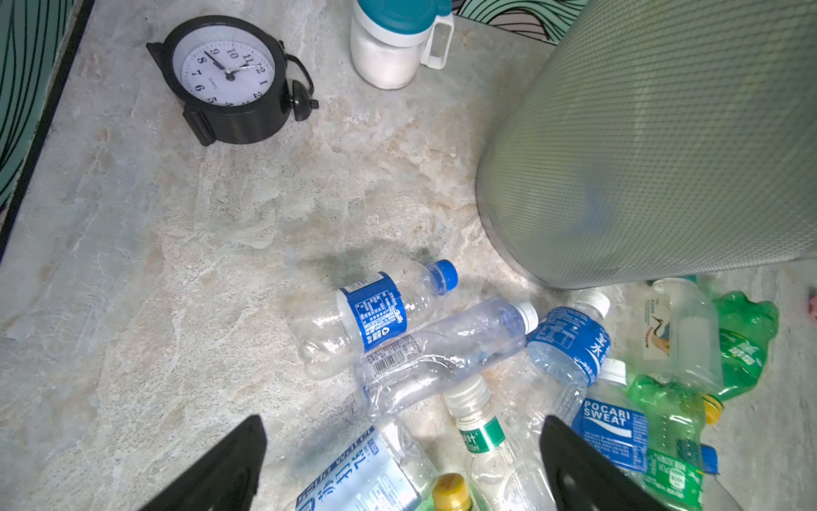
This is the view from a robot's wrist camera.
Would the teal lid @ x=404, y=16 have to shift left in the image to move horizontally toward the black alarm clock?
yes
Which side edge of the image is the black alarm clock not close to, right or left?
right
